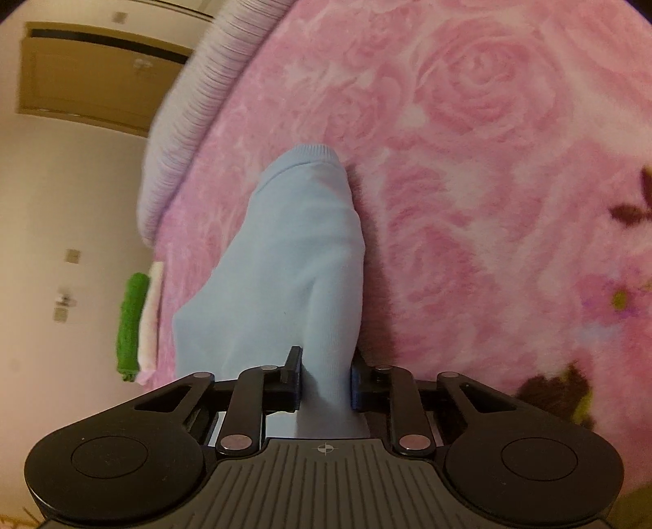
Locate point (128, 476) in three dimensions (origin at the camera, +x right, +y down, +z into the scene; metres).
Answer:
(-0.037, 0.037, 0.039)

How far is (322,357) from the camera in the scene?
11.6cm

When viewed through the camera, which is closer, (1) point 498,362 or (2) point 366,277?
(1) point 498,362

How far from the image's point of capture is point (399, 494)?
43 millimetres

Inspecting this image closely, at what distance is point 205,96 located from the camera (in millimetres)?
565

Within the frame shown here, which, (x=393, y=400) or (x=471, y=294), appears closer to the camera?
(x=393, y=400)

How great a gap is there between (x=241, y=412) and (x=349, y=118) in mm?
243

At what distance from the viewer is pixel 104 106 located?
4.932 feet

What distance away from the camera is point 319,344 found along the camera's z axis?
0.120 m

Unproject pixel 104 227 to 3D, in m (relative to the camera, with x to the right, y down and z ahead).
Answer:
(-1.531, -0.377, 1.648)

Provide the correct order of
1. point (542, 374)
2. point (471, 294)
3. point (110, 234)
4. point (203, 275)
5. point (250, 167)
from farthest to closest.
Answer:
point (110, 234) → point (203, 275) → point (250, 167) → point (471, 294) → point (542, 374)

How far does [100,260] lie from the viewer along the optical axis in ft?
5.165

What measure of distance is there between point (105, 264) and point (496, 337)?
212.0 centimetres

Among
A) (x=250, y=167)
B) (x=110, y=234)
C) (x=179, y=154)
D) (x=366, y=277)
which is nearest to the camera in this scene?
(x=366, y=277)

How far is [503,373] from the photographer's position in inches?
4.37

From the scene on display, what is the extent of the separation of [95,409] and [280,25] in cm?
189.0

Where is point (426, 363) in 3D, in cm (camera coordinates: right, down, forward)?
(5.0, 4.2, 14.3)

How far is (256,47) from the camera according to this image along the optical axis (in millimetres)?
472

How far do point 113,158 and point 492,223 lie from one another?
2645 millimetres

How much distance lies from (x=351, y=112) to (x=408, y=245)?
149mm

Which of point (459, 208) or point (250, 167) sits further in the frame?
point (250, 167)

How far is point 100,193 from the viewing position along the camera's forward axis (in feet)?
5.535

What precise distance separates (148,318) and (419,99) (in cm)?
79.1
